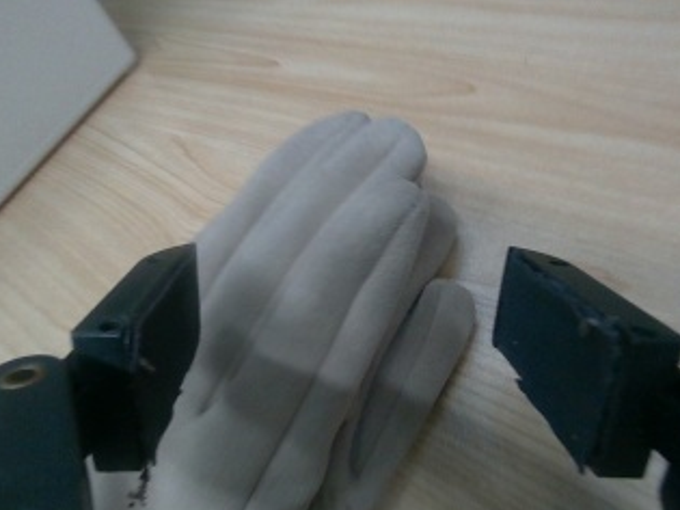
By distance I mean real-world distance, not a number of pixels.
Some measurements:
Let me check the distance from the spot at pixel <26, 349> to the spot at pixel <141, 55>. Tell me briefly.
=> About 184 mm.
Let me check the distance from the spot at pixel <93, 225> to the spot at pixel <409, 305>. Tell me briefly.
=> About 152 mm.
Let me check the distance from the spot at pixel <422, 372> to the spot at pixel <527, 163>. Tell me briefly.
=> About 82 mm.
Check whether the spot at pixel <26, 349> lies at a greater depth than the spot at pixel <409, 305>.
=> yes
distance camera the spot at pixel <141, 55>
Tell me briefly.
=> Around 272 mm.
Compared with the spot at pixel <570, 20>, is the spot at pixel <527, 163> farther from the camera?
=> no
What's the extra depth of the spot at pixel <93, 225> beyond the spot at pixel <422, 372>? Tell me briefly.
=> Just about 80 mm.
